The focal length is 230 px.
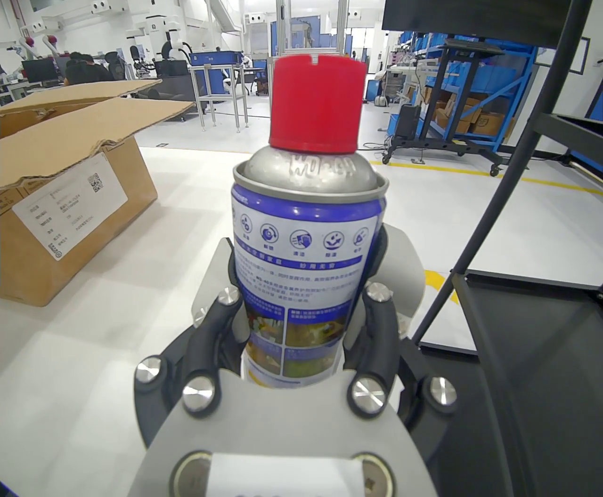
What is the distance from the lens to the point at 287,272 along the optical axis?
0.268 ft

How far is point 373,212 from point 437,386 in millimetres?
59

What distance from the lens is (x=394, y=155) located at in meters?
2.349

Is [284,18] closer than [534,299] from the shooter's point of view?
No

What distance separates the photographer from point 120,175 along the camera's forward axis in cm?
31.7

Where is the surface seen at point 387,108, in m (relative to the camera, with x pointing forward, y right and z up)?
(4.216, 1.775, 2.584)

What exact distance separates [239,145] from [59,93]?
2.415 meters

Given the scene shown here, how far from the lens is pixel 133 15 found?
4211mm

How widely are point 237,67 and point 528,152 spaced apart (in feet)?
12.555

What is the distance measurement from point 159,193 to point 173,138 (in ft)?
10.198

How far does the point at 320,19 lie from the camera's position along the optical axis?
9.652ft

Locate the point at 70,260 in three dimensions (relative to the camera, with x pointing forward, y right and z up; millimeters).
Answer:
(257, -270, -22)

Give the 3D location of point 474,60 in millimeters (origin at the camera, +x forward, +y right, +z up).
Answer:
(1717, 1519, 1545)

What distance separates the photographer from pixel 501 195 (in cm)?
38.9

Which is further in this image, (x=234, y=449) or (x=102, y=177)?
(x=102, y=177)

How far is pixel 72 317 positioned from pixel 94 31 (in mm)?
7575

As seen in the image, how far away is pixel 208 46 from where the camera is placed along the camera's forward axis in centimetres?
464.5

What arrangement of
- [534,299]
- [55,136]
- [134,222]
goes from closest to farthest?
[55,136], [134,222], [534,299]

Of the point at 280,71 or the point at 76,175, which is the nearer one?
the point at 280,71

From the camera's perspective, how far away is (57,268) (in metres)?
0.241

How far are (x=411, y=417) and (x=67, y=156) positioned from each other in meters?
0.246

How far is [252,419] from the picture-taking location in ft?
0.170

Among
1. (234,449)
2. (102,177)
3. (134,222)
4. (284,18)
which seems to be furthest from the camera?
(284,18)
